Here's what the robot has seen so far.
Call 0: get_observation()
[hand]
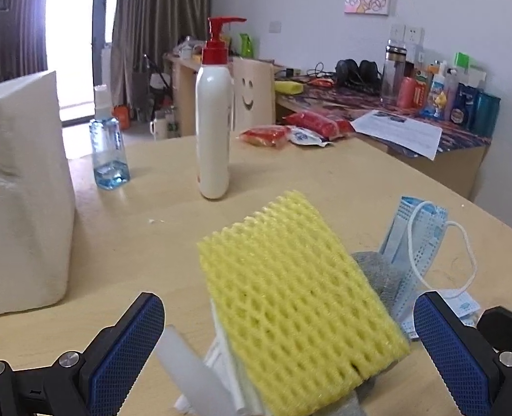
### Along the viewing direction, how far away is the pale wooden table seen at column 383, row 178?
Approx. 16.3in.

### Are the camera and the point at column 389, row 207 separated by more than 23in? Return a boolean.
False

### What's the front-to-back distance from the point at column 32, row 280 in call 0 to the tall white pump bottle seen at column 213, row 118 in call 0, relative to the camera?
Approx. 4.8in.

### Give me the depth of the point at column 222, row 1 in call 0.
Approx. 103.8in.

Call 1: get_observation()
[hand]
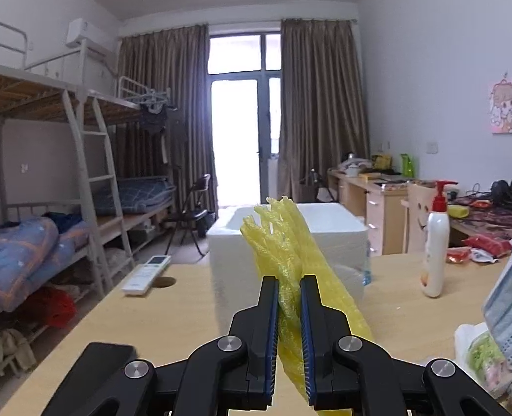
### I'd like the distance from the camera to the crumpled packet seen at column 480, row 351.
Approx. 9.1in.

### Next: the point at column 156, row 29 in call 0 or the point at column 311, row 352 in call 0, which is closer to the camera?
The point at column 311, row 352 in call 0.

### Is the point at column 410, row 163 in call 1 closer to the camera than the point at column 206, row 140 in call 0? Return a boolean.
False

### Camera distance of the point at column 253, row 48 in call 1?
Approx. 145.1in.

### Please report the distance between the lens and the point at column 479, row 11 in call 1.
Approx. 43.4in.

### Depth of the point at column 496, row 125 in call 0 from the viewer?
Approx. 29.1in.

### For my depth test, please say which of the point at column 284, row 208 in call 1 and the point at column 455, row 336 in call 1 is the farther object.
The point at column 455, row 336 in call 1.

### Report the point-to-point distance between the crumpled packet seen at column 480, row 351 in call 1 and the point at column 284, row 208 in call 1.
Approx. 11.2in.

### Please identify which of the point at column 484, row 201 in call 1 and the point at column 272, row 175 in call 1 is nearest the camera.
The point at column 484, row 201 in call 1.

